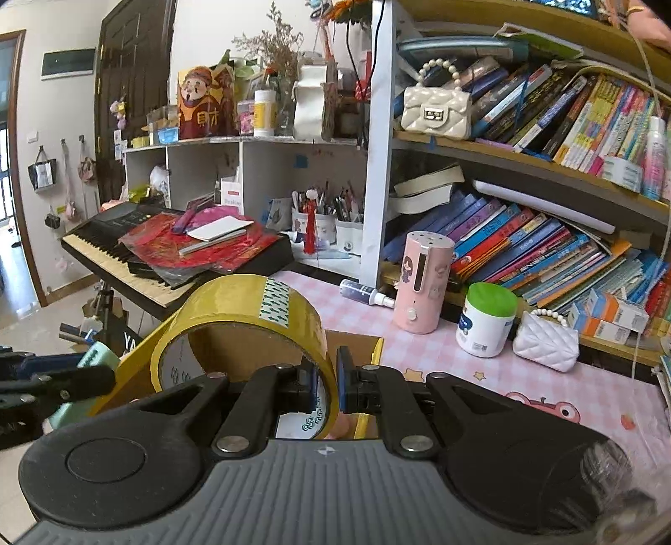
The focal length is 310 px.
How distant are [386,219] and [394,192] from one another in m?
0.056

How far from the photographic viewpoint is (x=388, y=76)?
451 mm

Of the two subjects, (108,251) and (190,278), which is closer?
(190,278)

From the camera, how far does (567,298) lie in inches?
18.90

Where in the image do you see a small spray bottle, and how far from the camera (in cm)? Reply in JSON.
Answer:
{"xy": [365, 291], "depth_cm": 59.2}

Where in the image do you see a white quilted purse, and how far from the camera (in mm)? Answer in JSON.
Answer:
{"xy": [545, 341], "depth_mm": 403}

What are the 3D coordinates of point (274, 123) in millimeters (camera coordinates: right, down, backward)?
(-126, -392, -720)

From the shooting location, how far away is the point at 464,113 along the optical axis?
420 mm

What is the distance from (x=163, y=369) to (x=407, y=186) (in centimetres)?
55.4

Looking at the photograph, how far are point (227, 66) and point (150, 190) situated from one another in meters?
0.672

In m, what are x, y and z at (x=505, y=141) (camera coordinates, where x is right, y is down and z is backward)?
(0.331, -0.249, -0.461)

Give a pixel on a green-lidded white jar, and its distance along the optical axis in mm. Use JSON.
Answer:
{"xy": [487, 318], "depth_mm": 424}

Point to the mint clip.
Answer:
(100,356)

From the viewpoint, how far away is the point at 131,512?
1.26 inches

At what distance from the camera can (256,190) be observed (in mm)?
845

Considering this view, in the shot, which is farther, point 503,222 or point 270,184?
point 270,184

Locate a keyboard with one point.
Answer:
(126, 259)

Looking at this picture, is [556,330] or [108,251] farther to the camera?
[108,251]

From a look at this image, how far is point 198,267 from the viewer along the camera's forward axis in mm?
585

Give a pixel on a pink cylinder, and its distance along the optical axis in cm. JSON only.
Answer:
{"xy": [424, 285], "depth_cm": 47.5}

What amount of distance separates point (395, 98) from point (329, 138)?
0.161 metres

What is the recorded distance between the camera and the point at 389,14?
0.396 m

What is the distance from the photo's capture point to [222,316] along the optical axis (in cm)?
10.5
